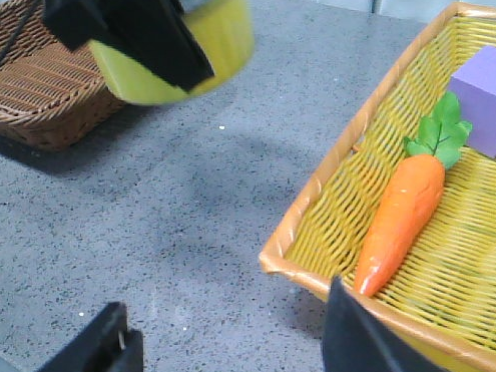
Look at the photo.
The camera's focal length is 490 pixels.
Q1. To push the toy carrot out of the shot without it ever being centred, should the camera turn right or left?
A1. left

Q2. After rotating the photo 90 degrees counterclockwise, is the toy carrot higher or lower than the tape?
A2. higher

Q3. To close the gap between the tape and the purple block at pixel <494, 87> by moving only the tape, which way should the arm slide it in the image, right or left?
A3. right

